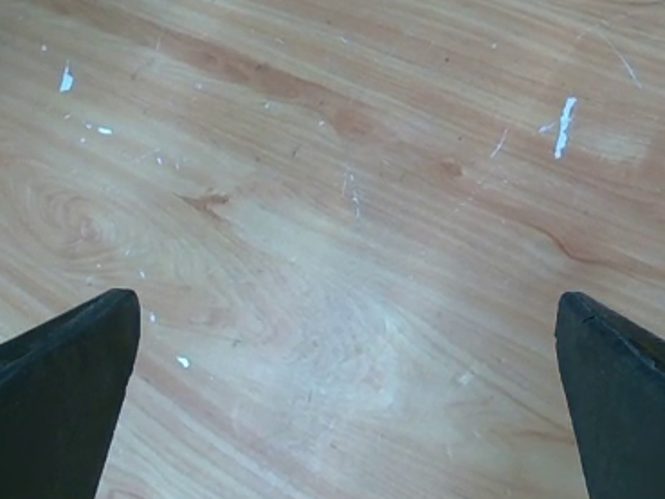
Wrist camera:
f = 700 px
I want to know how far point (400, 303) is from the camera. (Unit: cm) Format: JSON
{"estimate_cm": 28}
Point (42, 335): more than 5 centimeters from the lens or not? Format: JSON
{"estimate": true}
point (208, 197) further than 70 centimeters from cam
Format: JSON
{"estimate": false}
